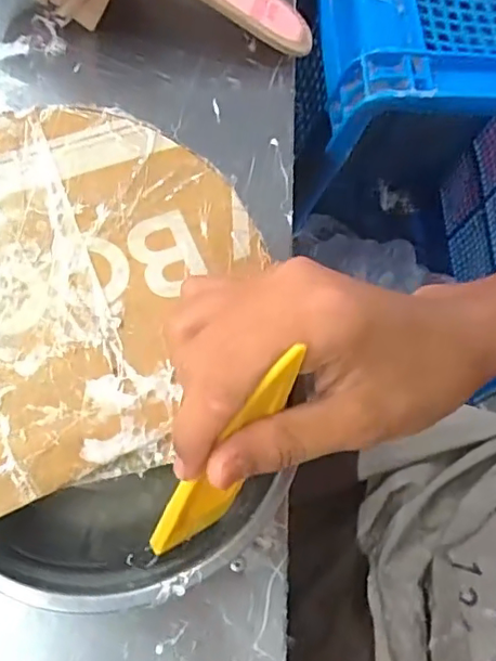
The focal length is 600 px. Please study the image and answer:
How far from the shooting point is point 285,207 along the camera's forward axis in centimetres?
41.9

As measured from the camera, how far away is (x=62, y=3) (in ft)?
1.36

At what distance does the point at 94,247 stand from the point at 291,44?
24.5 centimetres

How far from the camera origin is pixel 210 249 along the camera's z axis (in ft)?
1.02

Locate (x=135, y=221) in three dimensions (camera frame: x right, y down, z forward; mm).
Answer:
(-60, -57, 309)

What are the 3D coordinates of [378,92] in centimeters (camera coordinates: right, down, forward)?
(9.4, -18.0, 48.2)

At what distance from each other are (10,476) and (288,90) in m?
0.35

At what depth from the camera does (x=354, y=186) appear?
1.34 m

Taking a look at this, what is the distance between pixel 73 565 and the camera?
10.58 inches

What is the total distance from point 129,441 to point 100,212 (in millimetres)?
121

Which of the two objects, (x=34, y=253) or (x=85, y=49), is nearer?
(x=34, y=253)

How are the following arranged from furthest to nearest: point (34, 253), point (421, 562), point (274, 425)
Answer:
point (421, 562) → point (34, 253) → point (274, 425)

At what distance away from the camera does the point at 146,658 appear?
296 millimetres

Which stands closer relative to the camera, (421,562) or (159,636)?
(159,636)

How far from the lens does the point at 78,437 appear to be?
26.2 cm

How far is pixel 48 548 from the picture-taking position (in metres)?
0.27

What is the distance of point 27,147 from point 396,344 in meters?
0.22

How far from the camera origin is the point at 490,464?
18.28 inches

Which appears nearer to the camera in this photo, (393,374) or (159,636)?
(393,374)

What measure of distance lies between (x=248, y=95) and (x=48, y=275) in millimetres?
240

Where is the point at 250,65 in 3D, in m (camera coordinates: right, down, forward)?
(-0.002, -0.199, 0.464)

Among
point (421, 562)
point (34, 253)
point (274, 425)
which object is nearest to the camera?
point (274, 425)

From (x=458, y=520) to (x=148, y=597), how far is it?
0.887ft
